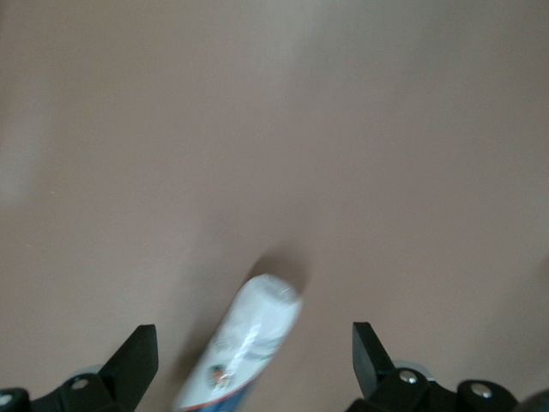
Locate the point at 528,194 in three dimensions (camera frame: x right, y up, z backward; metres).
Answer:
(0.326, 0.017, -0.425)

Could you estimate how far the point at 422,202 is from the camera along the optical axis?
0.426m

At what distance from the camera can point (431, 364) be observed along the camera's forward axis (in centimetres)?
48.3

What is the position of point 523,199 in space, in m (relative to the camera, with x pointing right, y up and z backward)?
(0.321, 0.010, -0.427)

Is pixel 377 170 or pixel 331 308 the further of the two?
pixel 331 308

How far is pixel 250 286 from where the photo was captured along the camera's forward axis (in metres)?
0.421

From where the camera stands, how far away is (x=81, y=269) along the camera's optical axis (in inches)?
17.30

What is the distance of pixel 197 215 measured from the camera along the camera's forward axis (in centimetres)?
42.5

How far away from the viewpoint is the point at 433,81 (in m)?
0.390

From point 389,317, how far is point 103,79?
47.7 centimetres

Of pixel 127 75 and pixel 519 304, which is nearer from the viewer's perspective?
pixel 127 75

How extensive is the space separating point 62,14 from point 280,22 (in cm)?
24.4

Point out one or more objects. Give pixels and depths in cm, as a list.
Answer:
- can [244, 352]: 40.5 cm

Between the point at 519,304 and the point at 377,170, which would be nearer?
the point at 377,170

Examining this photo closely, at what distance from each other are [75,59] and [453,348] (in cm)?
62.3

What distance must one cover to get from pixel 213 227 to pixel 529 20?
44.3 centimetres

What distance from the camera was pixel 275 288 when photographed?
41.5cm

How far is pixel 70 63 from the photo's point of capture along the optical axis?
38.0cm
